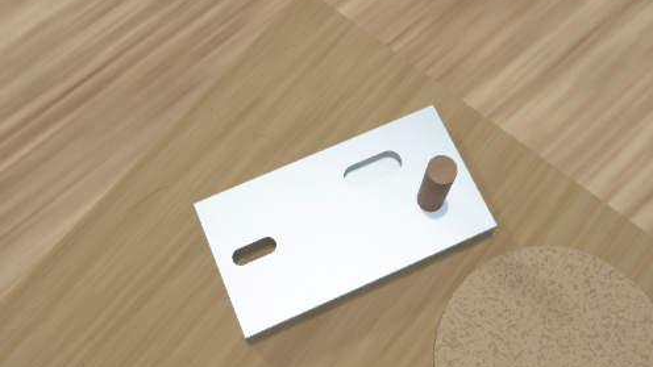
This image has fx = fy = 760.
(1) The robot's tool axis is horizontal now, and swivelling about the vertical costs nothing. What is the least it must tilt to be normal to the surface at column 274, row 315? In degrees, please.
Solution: 90°.
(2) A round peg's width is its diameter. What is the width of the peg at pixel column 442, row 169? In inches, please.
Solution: 0.4 inches.
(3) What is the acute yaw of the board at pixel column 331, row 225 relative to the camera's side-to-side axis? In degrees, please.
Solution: 24°.
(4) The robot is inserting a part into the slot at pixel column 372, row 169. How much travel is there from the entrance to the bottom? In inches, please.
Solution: 0.3 inches.
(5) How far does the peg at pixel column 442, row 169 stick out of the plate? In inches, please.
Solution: 1.5 inches.
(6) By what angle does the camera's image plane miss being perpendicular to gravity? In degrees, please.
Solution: 17°.
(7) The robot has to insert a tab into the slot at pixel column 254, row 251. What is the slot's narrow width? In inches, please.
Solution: 0.3 inches.
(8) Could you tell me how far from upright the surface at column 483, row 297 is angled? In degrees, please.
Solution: 90°.
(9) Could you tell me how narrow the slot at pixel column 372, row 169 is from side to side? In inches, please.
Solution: 0.4 inches.
